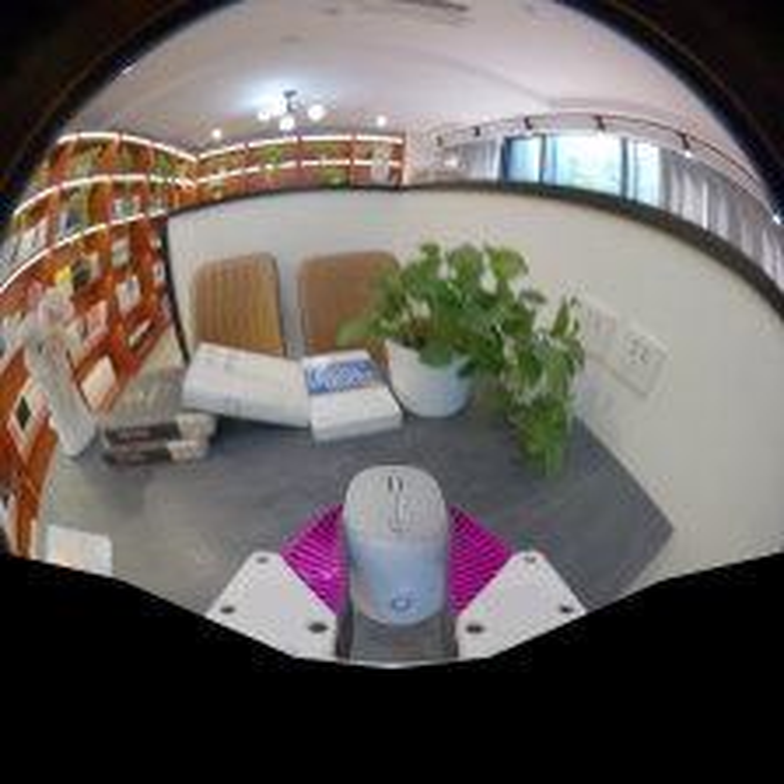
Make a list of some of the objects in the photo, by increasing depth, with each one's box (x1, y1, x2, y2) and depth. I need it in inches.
1. green potted plant: [340, 245, 584, 480], 13.0 in
2. white wall socket: [612, 326, 665, 396], 14.7 in
3. black book: [98, 368, 217, 448], 15.4 in
4. white wall socket: [578, 301, 616, 360], 17.9 in
5. blue and white book: [301, 350, 402, 441], 20.2 in
6. brown chair: [298, 252, 399, 368], 39.7 in
7. brown chair: [189, 252, 284, 357], 44.0 in
8. green potted plant: [206, 154, 231, 200], 113.0 in
9. gray curtain: [441, 140, 500, 178], 121.4 in
10. green potted plant: [259, 147, 284, 189], 121.7 in
11. green potted plant: [315, 144, 332, 164], 128.8 in
12. green potted plant: [322, 168, 346, 186], 139.9 in

